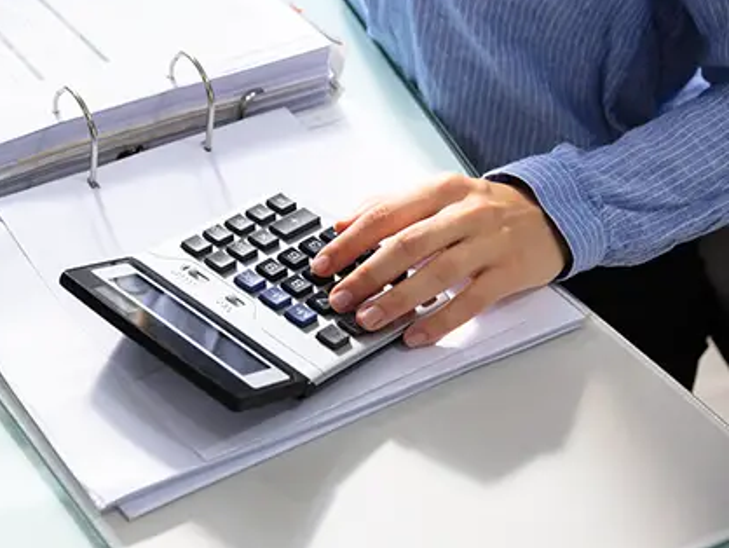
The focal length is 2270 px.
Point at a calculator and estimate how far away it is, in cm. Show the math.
Position in the image: (236, 306)
Endpoints: (61, 281), (431, 309)
Size in the image = sqrt((431 - 61)**2 + (309 - 281)**2) = 371 px
Real size ~ 22.9 cm
Depth = focal length * real size / size in the image = 2270 * 22.9 / 371 = 140.1 cm
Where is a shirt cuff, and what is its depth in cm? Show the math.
Position in the image: (562, 206)
Endpoints: (527, 157), (600, 262)
Size in the image = sqrt((600 - 527)**2 + (262 - 157)**2) = 128 px
Real size ~ 8.3 cm
Depth = focal length * real size / size in the image = 2270 * 8.3 / 128 = 147.2 cm
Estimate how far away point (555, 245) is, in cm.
146.8
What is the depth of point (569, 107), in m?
1.68
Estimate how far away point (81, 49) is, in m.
1.59
